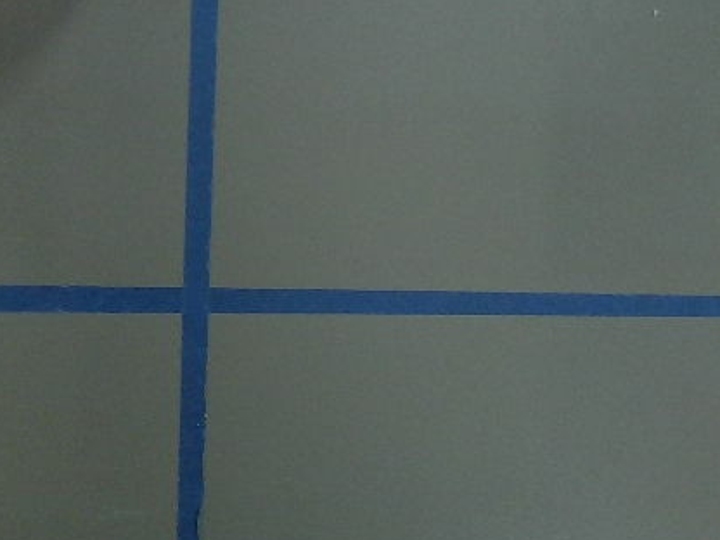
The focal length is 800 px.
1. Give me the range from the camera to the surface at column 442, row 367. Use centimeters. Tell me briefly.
Measured from the camera, the surface at column 442, row 367 is 34.4cm away.
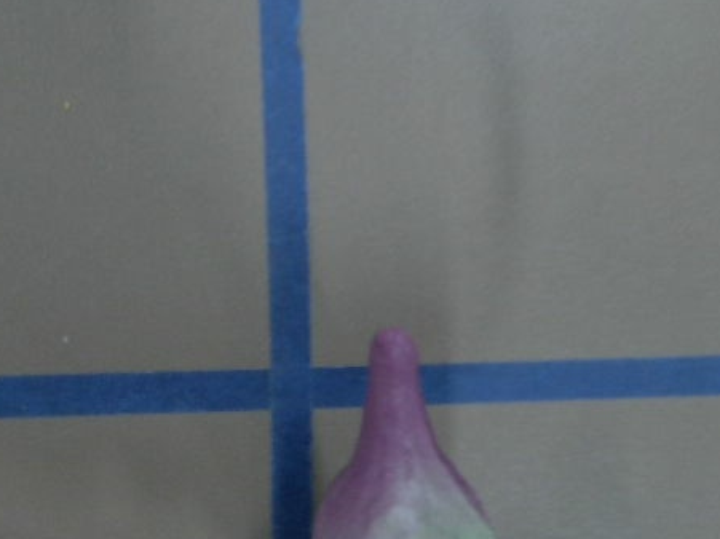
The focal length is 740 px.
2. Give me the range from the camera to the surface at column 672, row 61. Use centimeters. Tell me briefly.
Measured from the camera, the surface at column 672, row 61 is 19.4cm away.
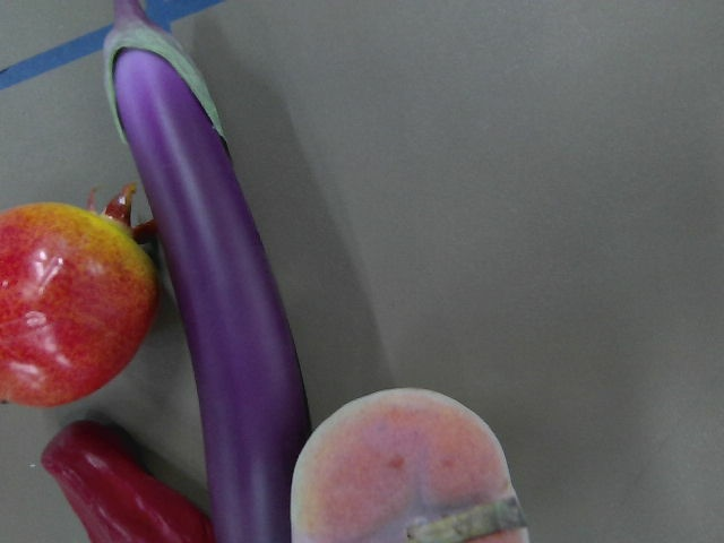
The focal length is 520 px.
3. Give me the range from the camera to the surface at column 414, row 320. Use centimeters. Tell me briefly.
Measured from the camera, the surface at column 414, row 320 is 22.0cm away.
